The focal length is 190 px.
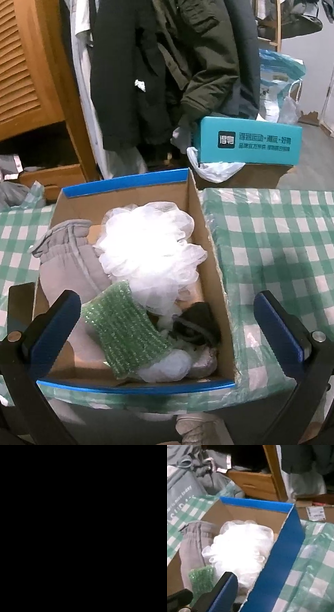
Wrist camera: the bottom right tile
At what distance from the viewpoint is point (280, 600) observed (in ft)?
1.15

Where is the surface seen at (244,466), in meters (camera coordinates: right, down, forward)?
(-0.054, -0.401, 1.164)

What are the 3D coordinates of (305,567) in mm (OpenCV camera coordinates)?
(111, 81, 365)

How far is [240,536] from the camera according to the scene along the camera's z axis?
343 millimetres

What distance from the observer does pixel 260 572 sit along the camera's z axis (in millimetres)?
281

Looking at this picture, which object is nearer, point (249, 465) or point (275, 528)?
point (275, 528)

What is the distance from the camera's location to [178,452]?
92.8cm

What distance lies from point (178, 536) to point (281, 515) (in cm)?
41.3

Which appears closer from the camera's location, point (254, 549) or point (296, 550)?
point (254, 549)

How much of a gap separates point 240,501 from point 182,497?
415 mm

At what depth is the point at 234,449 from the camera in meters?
1.14

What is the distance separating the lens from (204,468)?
1068 millimetres

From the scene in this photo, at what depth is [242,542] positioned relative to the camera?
1.100 ft

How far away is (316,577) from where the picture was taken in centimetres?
34.5

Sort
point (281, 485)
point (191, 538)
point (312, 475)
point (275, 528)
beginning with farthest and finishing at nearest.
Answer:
point (281, 485) → point (312, 475) → point (275, 528) → point (191, 538)

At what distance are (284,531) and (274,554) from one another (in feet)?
0.16

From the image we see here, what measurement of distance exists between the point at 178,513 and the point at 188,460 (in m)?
0.22

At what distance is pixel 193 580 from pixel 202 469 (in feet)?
2.80

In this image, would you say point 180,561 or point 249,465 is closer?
point 180,561

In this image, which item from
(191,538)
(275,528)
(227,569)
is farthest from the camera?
(275,528)

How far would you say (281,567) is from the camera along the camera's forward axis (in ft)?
1.13

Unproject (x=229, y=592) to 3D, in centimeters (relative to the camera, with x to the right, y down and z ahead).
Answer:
(-1.3, 3.6, 10.2)

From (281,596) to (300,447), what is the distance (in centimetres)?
48.3
